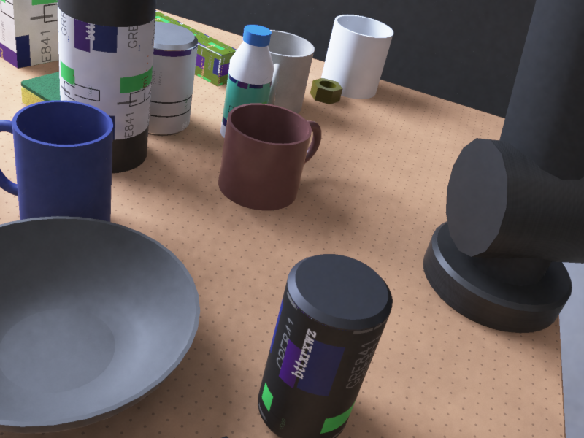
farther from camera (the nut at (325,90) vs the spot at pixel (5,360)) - The nut at (325,90)
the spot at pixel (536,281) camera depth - 56.1 cm
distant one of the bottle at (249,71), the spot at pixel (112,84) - The bottle at (249,71)
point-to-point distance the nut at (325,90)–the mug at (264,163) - 29.9 cm
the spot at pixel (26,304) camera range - 46.8 cm
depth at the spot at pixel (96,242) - 49.7 cm
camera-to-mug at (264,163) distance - 60.1 cm
